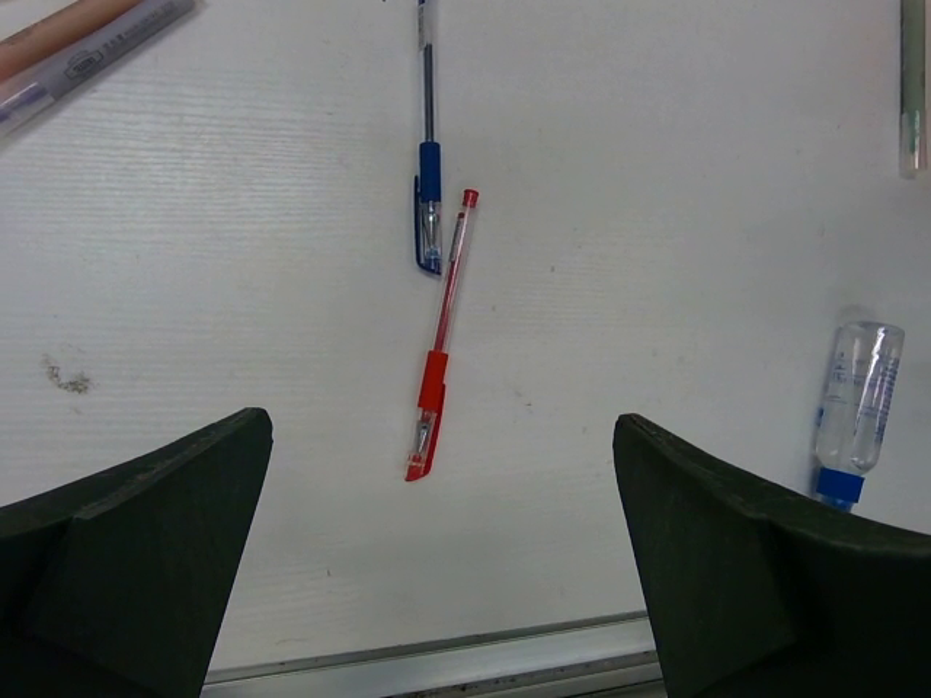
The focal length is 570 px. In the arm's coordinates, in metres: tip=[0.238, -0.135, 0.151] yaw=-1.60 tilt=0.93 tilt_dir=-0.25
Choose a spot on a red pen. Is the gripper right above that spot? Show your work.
Red pen: at (434, 371)
Where the gripper would land: (370, 396)
Error right in the image ≈ 0.031 m
Error up in the image ≈ 0.012 m
Image right, in the arm's axes = (cos(yaw), sin(yaw)) = (cos(-1.60), sin(-1.60)) = (-0.029, -1.000)
Image up, in the arm's axes = (-sin(yaw), cos(yaw)) = (1.000, -0.029)
Move = error right × image right + error up × image up = 0.031 × (-0.029, -1.000) + 0.012 × (1.000, -0.029) = (0.011, -0.031) m
Target = tip + move = (0.238, -0.135) + (0.011, -0.031) = (0.249, -0.166) m
Length of the move = √(0.011² + (-0.031)²) = 0.033 m
Lined up (within 0.02 m)? 0.033 ≥ 0.02, so no
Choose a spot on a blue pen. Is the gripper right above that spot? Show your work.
Blue pen: at (428, 185)
Where the gripper would land: (370, 396)
Error right in the image ≈ 0.026 m
Error up in the image ≈ 0.104 m
Image right, in the arm's axes = (cos(yaw), sin(yaw)) = (cos(-1.60), sin(-1.60)) = (-0.029, -1.000)
Image up, in the arm's axes = (-sin(yaw), cos(yaw)) = (1.000, -0.029)
Move = error right × image right + error up × image up = 0.026 × (-0.029, -1.000) + 0.104 × (1.000, -0.029) = (0.103, -0.029) m
Target = tip + move = (0.238, -0.135) + (0.103, -0.029) = (0.341, -0.164) m
Length of the move = √(0.103² + (-0.029)²) = 0.107 m
Lined up (within 0.02 m)? 0.107 ≥ 0.02, so no
